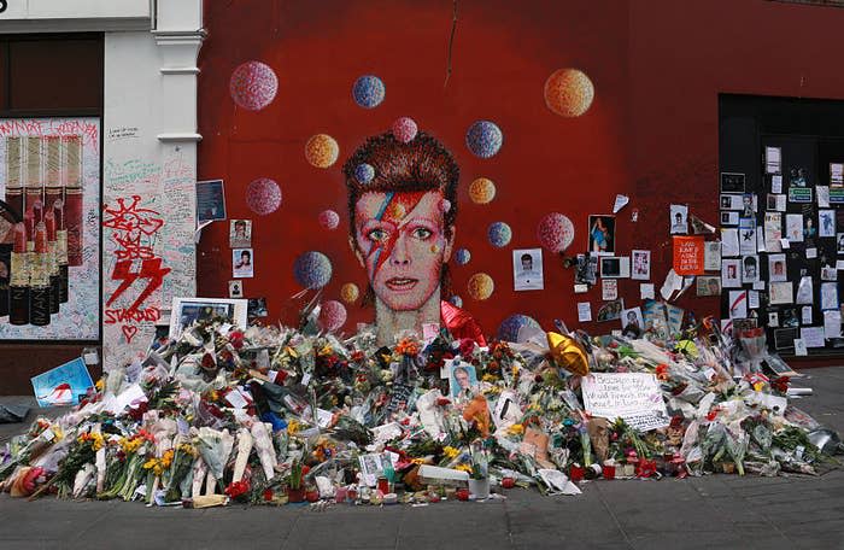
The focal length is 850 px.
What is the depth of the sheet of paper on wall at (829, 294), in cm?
1104.7
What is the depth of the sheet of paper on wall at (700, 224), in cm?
1037.5
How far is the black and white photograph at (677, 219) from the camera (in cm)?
1032.8
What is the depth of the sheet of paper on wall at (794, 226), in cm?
1093.0
